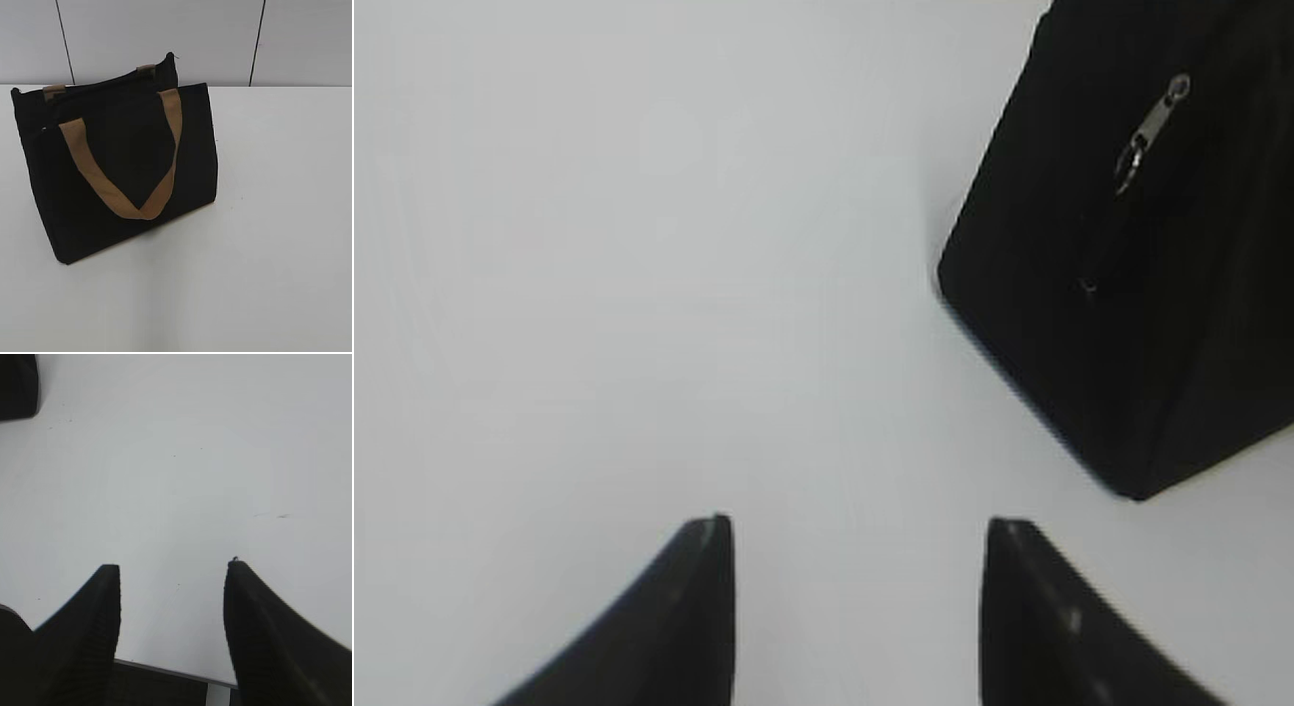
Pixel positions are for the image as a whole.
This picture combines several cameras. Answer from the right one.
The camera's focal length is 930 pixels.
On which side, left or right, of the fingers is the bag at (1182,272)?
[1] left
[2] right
[2]
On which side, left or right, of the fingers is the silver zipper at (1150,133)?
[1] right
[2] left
[1]
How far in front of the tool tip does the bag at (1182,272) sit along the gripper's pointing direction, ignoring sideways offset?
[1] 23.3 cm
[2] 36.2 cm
[1]
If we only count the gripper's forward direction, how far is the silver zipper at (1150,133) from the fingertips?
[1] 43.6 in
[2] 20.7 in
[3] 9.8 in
[3]
